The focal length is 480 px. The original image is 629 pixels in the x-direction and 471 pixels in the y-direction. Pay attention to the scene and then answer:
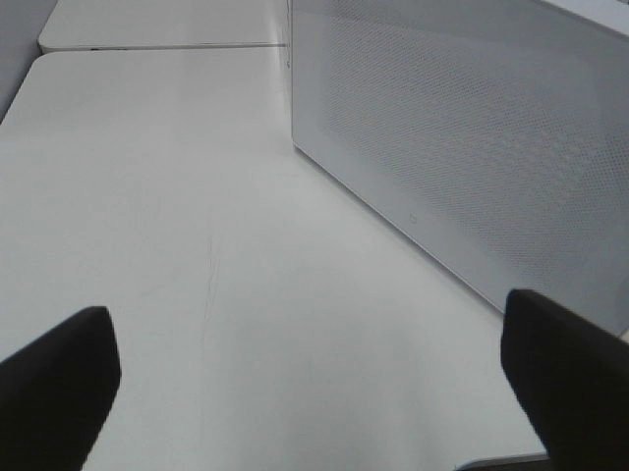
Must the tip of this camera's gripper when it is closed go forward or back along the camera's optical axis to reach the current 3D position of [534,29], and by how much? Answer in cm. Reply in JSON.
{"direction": "forward", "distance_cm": 16.1}

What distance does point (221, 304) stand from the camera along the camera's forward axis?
43.0 cm

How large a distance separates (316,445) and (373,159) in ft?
0.82

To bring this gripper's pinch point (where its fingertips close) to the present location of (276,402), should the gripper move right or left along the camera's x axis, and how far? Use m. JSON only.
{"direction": "left", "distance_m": 0.028}

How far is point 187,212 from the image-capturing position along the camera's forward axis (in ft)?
1.65

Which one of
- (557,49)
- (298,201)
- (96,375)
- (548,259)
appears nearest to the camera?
(96,375)

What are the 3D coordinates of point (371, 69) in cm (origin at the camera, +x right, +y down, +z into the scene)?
(4.9, -12.0, 40.4)

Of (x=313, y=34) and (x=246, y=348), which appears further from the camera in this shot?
(x=313, y=34)

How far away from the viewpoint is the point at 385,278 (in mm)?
452

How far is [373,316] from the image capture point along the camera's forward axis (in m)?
0.42

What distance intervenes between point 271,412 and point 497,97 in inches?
10.93

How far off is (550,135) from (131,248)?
372 millimetres

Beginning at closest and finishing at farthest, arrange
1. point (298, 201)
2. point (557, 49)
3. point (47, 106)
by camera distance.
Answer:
1. point (557, 49)
2. point (298, 201)
3. point (47, 106)

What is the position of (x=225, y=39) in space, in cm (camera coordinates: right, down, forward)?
(-13.1, -26.2, 73.2)

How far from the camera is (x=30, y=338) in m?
0.41

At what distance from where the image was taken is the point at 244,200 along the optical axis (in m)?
0.52

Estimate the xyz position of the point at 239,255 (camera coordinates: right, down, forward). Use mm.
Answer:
(-71, 40, 466)

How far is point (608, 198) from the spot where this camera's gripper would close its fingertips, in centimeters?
25.1

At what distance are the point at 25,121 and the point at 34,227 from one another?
0.18m

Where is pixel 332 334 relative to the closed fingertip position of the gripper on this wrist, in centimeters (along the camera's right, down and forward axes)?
(1.7, 7.1, 29.2)

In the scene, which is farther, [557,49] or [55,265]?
[55,265]

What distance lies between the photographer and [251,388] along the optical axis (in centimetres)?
38.1

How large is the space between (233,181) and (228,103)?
144 mm

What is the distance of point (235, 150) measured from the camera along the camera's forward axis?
56.6cm

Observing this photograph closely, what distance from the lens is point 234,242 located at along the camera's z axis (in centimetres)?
47.7

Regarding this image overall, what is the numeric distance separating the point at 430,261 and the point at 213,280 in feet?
0.68

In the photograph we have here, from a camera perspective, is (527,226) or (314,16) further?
(314,16)
